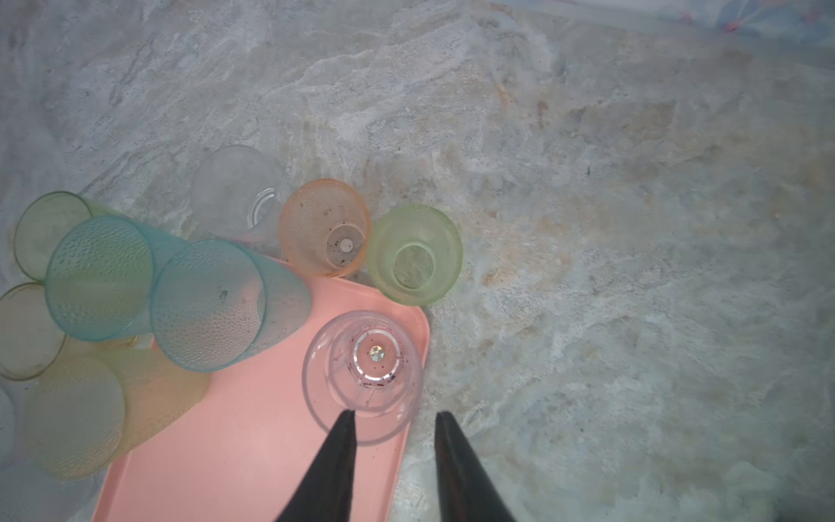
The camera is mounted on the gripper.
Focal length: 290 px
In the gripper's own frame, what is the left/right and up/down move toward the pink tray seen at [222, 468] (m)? Left 0.167 metres, down 0.213 metres.
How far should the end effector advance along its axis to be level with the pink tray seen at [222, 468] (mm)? 111 millimetres.
